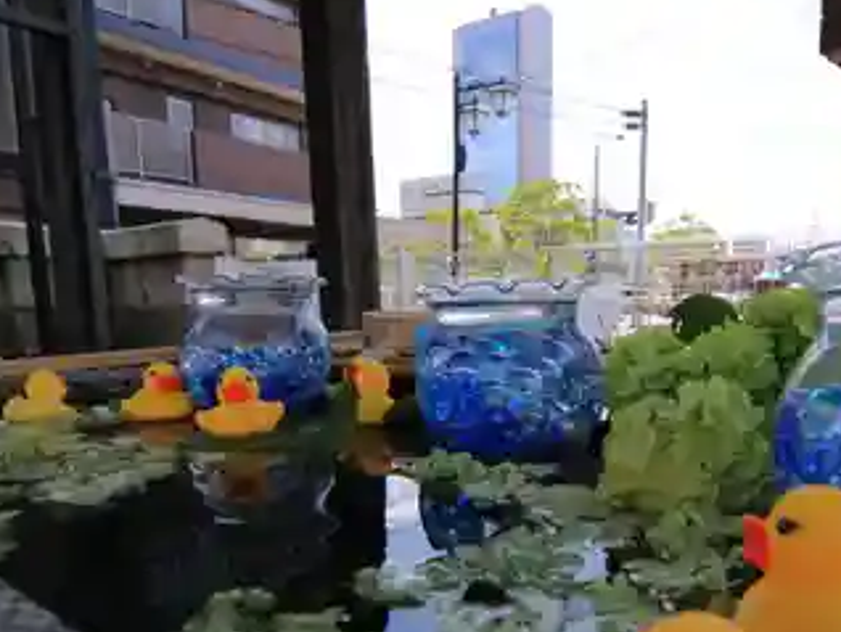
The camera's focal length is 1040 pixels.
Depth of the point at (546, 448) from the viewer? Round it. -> 63 cm from the camera.
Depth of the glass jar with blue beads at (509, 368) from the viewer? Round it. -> 64 cm from the camera.
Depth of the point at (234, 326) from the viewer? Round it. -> 82 cm from the camera.
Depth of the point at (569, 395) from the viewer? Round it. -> 65 cm from the camera.
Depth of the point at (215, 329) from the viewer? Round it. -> 82 cm from the camera.
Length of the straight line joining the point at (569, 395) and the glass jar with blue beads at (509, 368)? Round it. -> Around 4 cm, point to point.
